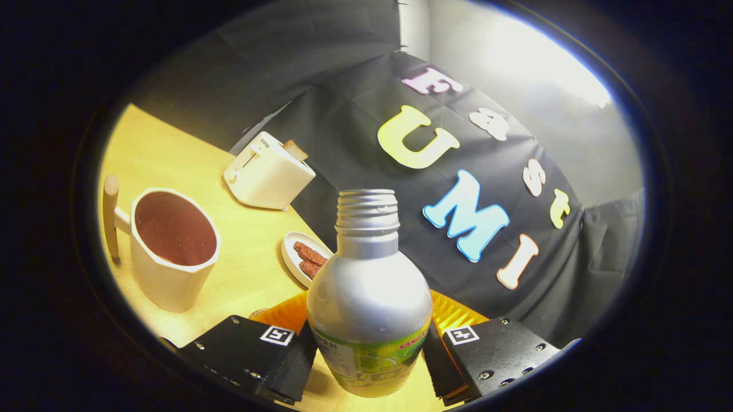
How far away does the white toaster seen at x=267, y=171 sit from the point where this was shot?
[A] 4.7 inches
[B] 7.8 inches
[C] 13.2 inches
[C] 13.2 inches
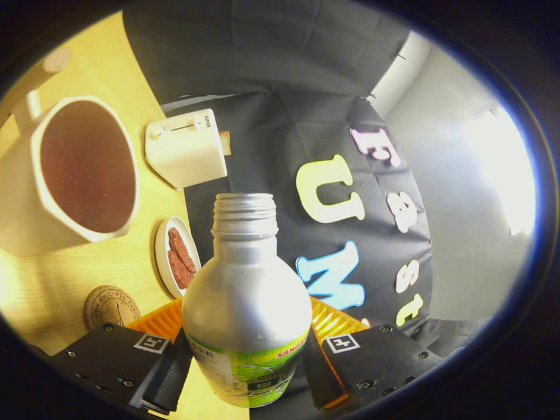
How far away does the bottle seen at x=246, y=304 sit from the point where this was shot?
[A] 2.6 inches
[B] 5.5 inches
[A] 2.6 inches
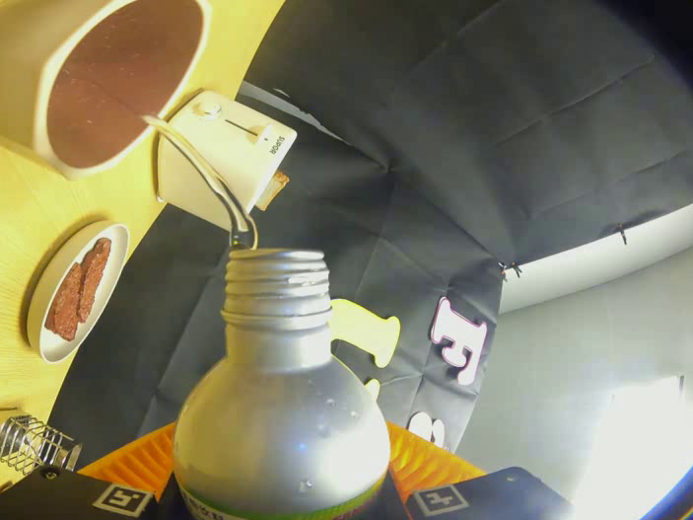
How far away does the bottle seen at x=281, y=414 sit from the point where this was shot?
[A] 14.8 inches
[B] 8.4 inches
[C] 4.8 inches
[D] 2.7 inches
[D] 2.7 inches
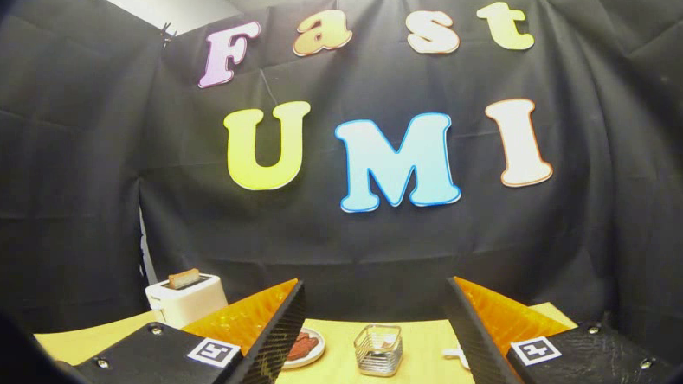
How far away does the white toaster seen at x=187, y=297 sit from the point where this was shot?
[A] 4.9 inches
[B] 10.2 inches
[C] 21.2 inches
[C] 21.2 inches
